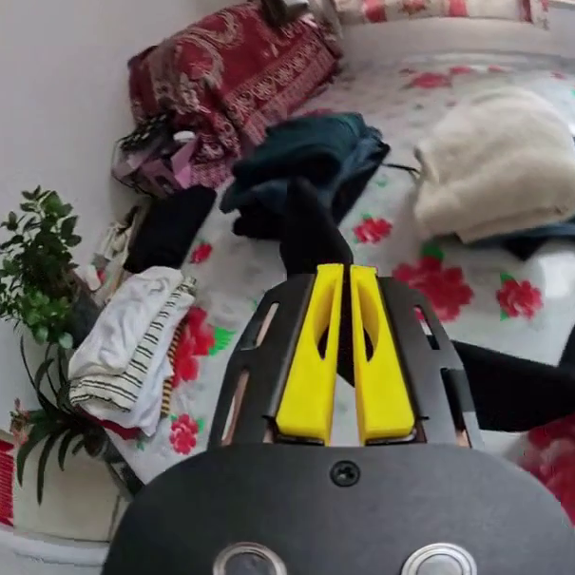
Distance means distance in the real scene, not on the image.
Prompt: The spot at pixel <304, 419> and the spot at pixel <471, 322>: distance?
Response: 412mm

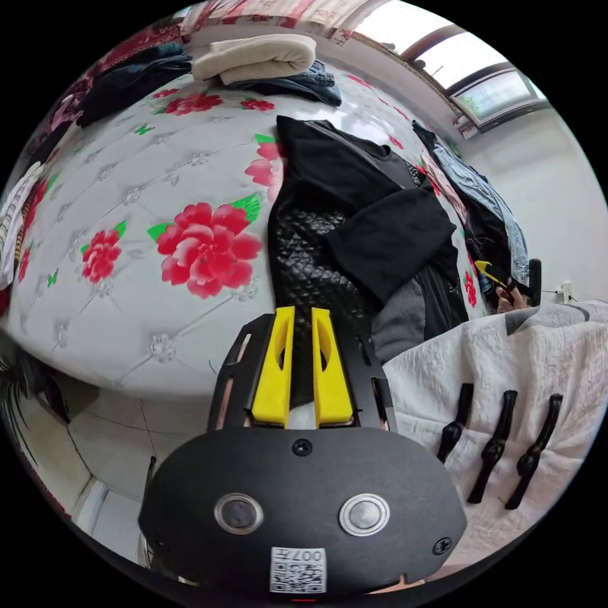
Prompt: The spot at pixel <221, 228> and the spot at pixel <429, 190>: distance?
Response: 552mm

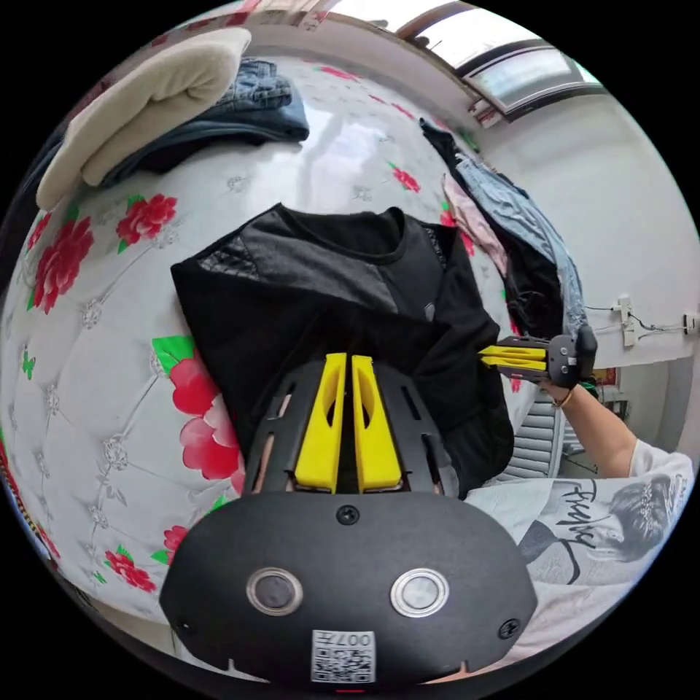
Prompt: The spot at pixel <398, 219> and the spot at pixel <428, 201>: distance?
Response: 183mm

